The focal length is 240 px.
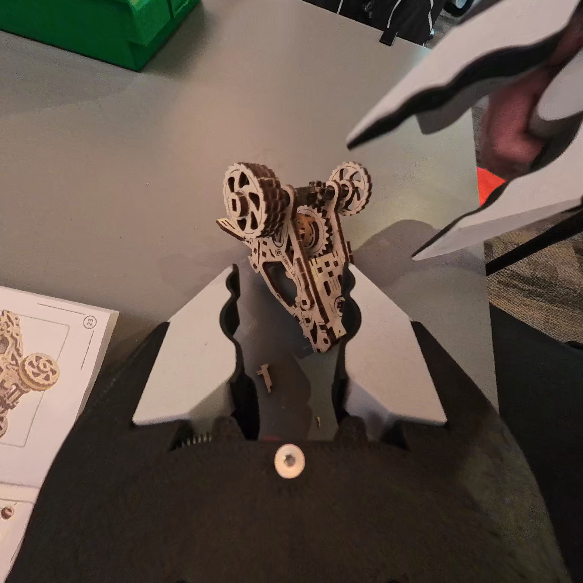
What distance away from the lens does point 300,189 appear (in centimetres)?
13.1

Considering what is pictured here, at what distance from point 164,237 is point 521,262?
161.1 cm

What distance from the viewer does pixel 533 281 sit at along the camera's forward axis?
117.9cm

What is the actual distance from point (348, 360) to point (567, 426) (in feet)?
0.72

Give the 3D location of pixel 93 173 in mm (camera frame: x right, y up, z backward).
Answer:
(-152, 91, -188)

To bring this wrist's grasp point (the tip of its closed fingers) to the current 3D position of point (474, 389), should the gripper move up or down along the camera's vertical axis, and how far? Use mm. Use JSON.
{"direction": "down", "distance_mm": 42}

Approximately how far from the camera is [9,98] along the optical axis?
0.20 meters

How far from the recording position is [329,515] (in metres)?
0.04

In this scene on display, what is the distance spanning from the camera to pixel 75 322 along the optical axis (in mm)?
119

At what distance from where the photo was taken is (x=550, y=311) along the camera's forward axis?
3.677ft

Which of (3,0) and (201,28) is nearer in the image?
(3,0)

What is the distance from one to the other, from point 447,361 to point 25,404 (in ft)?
0.58

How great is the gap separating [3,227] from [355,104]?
0.34 m

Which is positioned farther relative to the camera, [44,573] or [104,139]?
[104,139]

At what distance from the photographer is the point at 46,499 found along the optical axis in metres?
0.05

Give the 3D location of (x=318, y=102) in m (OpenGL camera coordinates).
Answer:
(0.030, 0.212, -0.273)

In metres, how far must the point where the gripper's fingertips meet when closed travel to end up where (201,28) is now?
0.34

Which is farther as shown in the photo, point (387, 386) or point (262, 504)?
point (387, 386)

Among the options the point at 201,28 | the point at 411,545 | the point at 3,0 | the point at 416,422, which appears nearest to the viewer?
the point at 411,545

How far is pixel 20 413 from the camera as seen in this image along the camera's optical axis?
0.364 ft

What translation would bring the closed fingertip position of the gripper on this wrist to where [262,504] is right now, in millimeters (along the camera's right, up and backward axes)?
(-5, -53, 108)

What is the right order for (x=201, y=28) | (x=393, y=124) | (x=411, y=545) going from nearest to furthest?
(x=411, y=545), (x=393, y=124), (x=201, y=28)

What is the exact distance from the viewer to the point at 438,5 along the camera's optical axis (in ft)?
2.32

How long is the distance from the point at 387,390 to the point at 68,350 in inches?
5.60

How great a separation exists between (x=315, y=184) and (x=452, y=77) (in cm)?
7.6

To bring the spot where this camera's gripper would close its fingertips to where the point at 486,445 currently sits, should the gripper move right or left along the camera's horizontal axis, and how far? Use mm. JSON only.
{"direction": "right", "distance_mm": 44}

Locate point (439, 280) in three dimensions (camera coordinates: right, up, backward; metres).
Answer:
(0.124, 0.010, -0.206)
